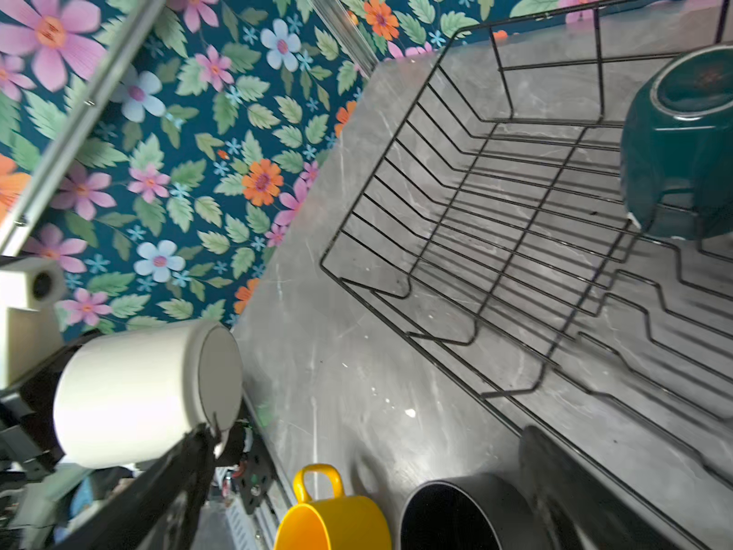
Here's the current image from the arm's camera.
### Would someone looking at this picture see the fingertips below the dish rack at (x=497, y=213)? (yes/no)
Yes.

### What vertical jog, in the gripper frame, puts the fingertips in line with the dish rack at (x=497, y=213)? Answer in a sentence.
Go 1.3 inches down.

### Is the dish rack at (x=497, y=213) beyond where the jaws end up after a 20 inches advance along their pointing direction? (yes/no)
No

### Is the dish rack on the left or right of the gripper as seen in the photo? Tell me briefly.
From what I can see, right.

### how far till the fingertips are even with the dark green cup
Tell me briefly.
5.0 inches.

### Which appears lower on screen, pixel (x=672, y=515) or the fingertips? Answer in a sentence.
In the photo, pixel (x=672, y=515) appears lower than the fingertips.

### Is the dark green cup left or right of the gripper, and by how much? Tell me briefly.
Around 7.8 inches right.

